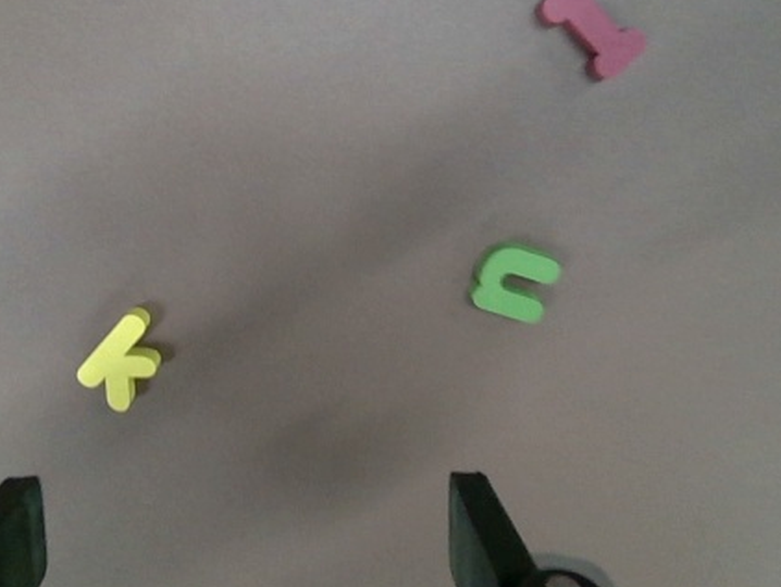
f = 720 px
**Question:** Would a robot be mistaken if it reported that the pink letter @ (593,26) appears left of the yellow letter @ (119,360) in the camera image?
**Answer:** yes

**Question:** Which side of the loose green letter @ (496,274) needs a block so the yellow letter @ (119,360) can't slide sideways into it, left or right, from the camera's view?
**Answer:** left

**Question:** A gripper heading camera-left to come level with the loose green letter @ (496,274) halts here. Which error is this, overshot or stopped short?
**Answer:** overshot

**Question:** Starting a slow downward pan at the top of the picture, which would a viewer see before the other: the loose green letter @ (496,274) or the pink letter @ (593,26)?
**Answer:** the pink letter

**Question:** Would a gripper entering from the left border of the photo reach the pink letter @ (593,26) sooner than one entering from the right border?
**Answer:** no

